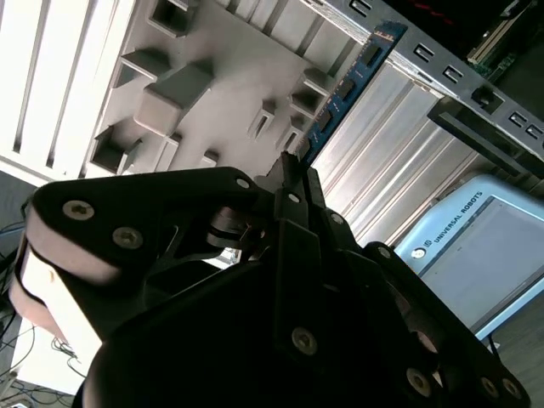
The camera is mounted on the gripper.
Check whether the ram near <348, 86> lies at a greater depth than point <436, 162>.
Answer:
no
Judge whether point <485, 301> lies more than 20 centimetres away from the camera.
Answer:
yes
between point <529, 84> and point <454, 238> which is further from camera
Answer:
point <454, 238>
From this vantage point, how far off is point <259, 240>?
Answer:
roughly 11.6 centimetres
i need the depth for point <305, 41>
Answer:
roughly 33.7 centimetres
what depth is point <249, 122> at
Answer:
roughly 37.7 centimetres
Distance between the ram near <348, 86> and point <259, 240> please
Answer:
roughly 8.2 centimetres
